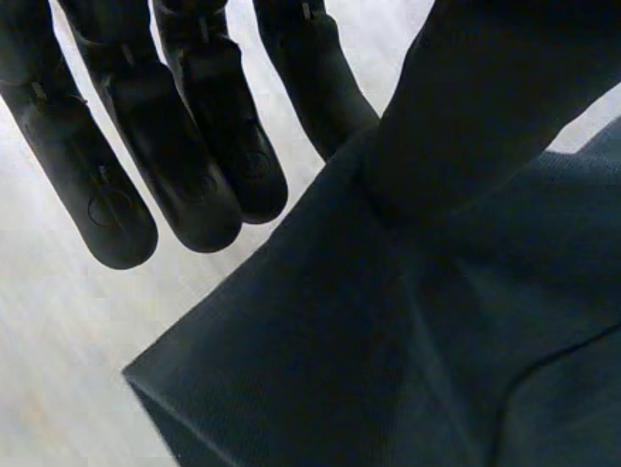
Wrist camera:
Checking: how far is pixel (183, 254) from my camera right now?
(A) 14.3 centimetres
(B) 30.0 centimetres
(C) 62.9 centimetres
(C) 62.9 centimetres
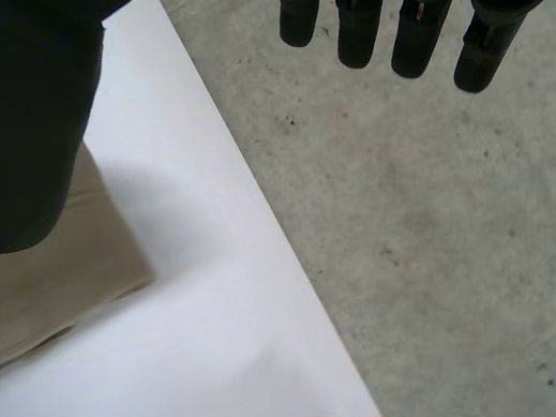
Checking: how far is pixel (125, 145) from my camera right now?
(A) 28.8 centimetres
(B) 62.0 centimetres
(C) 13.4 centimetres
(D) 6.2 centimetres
(A) 28.8 centimetres
